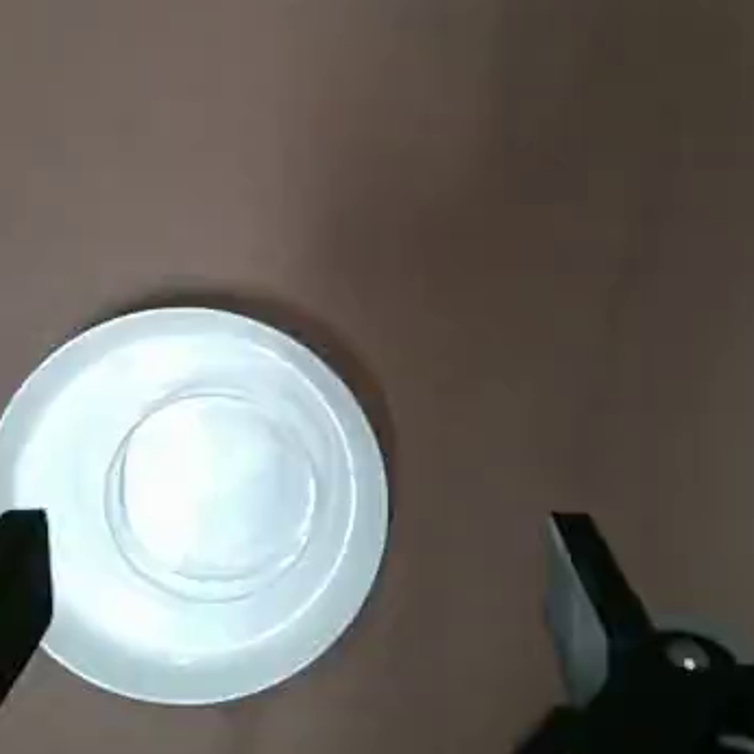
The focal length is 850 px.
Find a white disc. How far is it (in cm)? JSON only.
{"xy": [201, 463], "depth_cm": 39.2}
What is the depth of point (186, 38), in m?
0.39
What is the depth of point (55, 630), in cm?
38.5
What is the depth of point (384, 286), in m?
0.40
